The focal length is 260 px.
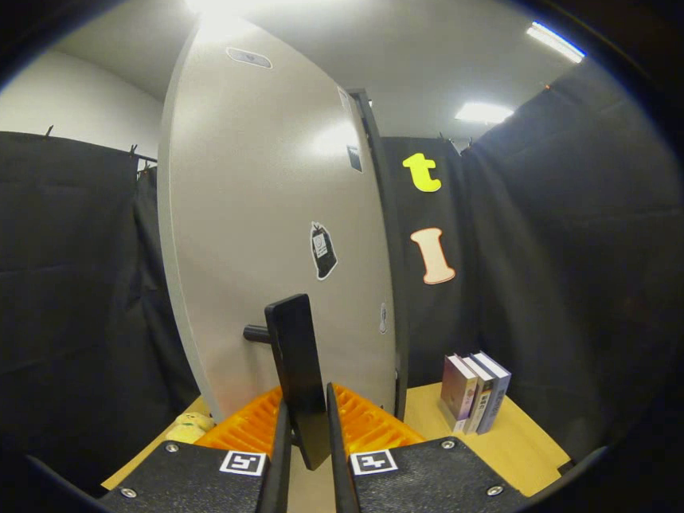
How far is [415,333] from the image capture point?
1294 mm

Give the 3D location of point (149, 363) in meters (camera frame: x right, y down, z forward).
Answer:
(-0.804, 0.508, 0.787)

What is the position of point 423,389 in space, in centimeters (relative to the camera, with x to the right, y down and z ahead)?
(29.5, 51.7, 76.0)

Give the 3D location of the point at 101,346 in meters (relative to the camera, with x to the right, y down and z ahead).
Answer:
(-0.904, 0.373, 0.610)

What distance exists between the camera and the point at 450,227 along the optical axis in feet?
4.674

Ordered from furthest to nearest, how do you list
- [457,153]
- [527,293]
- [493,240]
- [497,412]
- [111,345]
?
[457,153], [493,240], [527,293], [111,345], [497,412]

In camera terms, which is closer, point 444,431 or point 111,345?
point 444,431

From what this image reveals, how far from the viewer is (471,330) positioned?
1266mm

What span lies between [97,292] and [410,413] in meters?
1.244

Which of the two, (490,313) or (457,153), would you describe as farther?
(457,153)

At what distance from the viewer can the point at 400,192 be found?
1487mm

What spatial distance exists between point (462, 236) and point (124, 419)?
1.957 meters

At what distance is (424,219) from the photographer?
4.745ft

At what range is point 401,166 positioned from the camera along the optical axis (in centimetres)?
152.8

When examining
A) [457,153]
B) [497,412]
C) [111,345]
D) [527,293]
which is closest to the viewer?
[497,412]

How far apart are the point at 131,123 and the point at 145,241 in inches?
50.80

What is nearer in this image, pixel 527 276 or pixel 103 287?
pixel 103 287

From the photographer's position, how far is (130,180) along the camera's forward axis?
98.9 cm

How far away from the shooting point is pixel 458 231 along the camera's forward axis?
1.415 m

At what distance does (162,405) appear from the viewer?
0.736 meters

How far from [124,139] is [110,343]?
5.044 ft

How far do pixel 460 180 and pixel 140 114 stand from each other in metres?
2.459

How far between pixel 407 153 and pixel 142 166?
5.401 ft
